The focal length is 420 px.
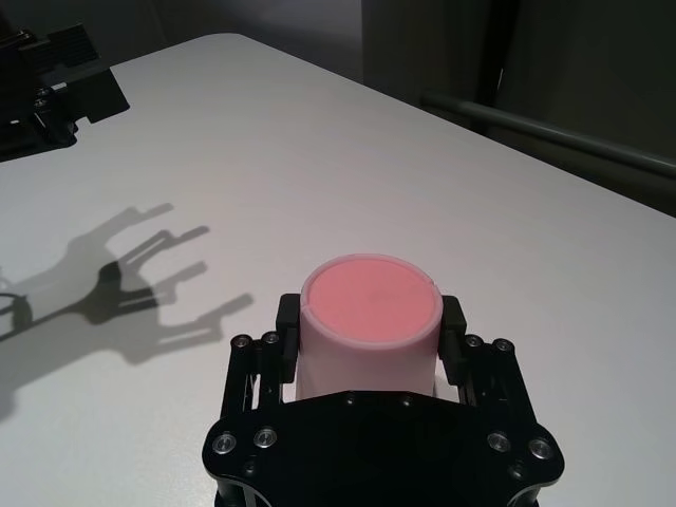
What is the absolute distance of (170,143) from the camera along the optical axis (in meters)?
0.416

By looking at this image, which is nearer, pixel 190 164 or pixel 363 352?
pixel 363 352

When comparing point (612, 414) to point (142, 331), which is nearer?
point (612, 414)

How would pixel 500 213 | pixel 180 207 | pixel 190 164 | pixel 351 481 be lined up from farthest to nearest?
pixel 190 164, pixel 180 207, pixel 500 213, pixel 351 481

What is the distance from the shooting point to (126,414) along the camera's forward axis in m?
0.227

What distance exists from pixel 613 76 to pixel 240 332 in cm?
73.8

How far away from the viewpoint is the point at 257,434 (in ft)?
0.344

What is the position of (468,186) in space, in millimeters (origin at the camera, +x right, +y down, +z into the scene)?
(105, -59, 342)

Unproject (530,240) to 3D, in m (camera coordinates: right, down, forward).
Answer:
(0.136, -0.013, 0.297)

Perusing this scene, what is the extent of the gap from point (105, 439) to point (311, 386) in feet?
0.433

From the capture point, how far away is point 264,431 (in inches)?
4.16

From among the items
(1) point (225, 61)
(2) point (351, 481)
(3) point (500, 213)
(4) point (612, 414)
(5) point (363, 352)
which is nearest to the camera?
(2) point (351, 481)

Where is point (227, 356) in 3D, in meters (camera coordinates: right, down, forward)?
(-0.067, 0.059, 0.248)

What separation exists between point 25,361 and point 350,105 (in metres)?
0.362

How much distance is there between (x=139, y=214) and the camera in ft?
1.122

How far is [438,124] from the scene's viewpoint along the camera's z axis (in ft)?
1.343

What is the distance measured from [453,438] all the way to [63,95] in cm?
19.5

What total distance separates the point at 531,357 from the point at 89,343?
10.54 inches

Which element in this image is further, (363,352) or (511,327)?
(511,327)

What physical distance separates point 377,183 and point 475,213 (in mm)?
85

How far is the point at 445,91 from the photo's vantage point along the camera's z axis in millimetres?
760

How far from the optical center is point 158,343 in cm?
25.6

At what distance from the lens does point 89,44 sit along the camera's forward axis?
22.8cm
